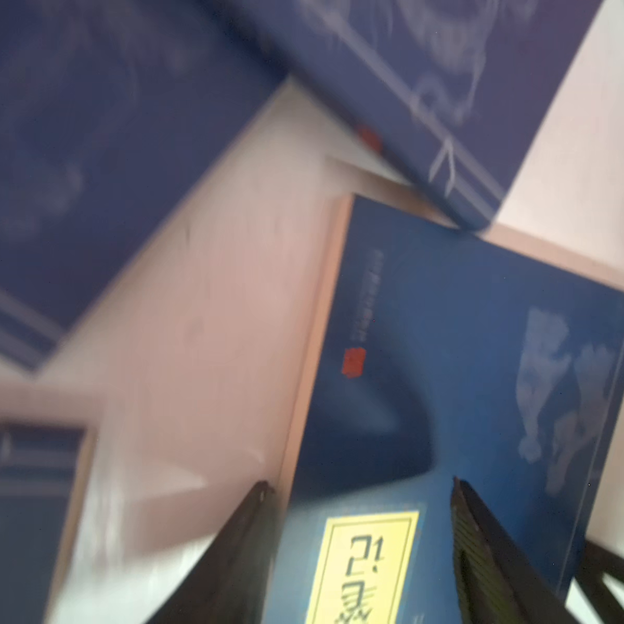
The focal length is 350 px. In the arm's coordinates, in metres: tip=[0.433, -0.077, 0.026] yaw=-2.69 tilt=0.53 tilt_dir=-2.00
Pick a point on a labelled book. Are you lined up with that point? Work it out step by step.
Labelled book: at (439, 76)
Spot straight below the gripper: (353, 493)
Offset right in the picture ~ 0.015 m
Offset up in the picture ~ 0.099 m
Picture right, in the arm's axes = (cos(yaw), sin(yaw)) = (cos(-2.69), sin(-2.69)) = (-0.900, -0.436)
Picture up, in the arm's axes = (-sin(yaw), cos(yaw)) = (0.436, -0.900)
Move = offset right * picture right + offset up * picture up = 0.015 * (-0.900, -0.436) + 0.099 * (0.436, -0.900) = (0.030, -0.096) m
New position = tip + move = (0.433, -0.077) + (0.030, -0.096) = (0.463, -0.173) m
Distance to move = sqrt(0.030**2 + (-0.096)**2) = 0.101 m
Lined up (within 0.02 m)? 0.101 >= 0.02, so no
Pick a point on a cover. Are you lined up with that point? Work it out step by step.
Cover: at (48, 118)
Spot straight below the gripper: (353, 493)
Offset right in the picture ~ -0.060 m
Offset up in the picture ~ 0.086 m
Picture right, in the arm's axes = (cos(yaw), sin(yaw)) = (cos(-2.69), sin(-2.69)) = (-0.900, -0.436)
Picture up, in the arm's axes = (-sin(yaw), cos(yaw)) = (0.436, -0.900)
Move = offset right * picture right + offset up * picture up = -0.060 * (-0.900, -0.436) + 0.086 * (0.436, -0.900) = (0.091, -0.051) m
New position = tip + move = (0.433, -0.077) + (0.091, -0.051) = (0.524, -0.128) m
Distance to move = sqrt(0.091**2 + (-0.051)**2) = 0.104 m
Lined up (within 0.02 m)? 0.104 >= 0.02, so no
